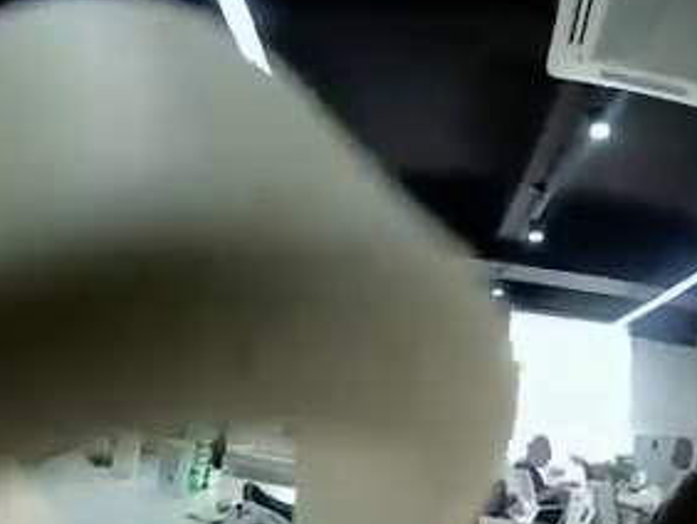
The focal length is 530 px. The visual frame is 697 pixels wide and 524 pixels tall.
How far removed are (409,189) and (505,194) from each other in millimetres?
814

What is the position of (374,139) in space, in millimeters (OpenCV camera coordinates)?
(211, -884, 3727)

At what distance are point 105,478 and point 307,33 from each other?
97.16 inches

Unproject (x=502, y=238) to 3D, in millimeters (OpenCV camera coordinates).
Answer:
(1523, -261, 4973)

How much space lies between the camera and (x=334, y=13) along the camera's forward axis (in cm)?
254.4

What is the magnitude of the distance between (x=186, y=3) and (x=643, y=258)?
4.590 metres

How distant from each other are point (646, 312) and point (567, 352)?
1.270m

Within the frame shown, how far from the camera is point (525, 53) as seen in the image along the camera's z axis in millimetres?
2602

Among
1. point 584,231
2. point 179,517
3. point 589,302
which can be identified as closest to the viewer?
point 179,517

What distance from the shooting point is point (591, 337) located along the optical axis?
569.1 cm

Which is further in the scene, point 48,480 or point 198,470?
point 198,470

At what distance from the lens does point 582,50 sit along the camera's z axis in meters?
1.899

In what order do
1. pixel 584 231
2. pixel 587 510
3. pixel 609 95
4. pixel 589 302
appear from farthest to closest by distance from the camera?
pixel 589 302 > pixel 584 231 > pixel 587 510 > pixel 609 95

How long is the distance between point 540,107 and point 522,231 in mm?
1797

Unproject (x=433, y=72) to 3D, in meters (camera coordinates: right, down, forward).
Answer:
(0.540, -1.110, 2.919)

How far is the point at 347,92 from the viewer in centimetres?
322.0

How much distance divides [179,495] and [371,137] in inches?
119.60

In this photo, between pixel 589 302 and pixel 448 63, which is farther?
pixel 589 302

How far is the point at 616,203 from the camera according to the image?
12.952 feet

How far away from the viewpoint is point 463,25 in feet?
8.225

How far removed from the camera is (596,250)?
15.787 ft

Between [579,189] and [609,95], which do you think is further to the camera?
[579,189]

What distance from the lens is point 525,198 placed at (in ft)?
13.574
